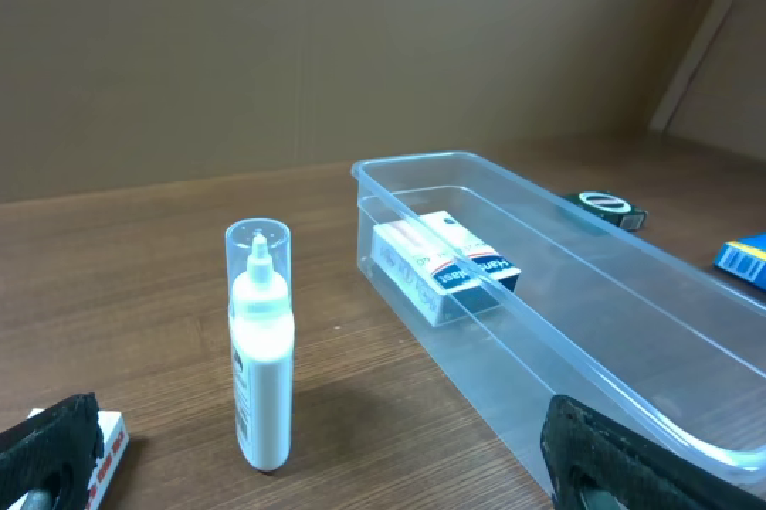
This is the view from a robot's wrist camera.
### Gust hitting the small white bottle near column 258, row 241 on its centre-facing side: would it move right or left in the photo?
left

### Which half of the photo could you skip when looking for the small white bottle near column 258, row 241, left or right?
right

